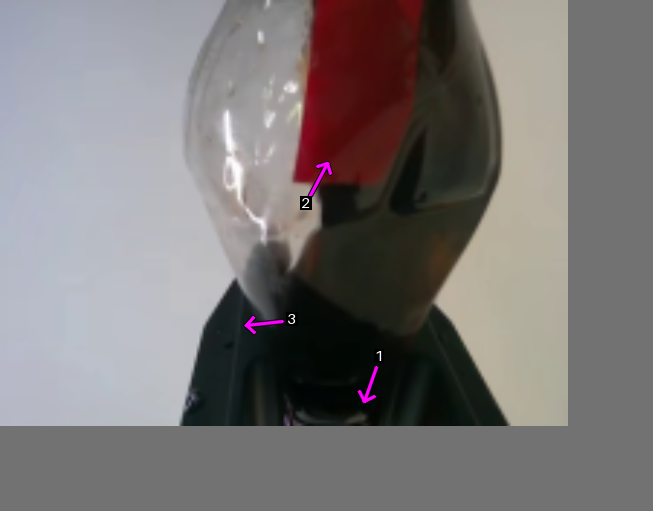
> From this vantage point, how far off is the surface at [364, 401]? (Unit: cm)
Approx. 6.8 cm.
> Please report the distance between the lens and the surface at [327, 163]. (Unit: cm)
Approx. 6.9 cm.
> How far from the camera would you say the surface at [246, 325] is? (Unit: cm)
Approx. 6.8 cm.
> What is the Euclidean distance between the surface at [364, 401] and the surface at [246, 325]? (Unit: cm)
Approx. 2.8 cm.
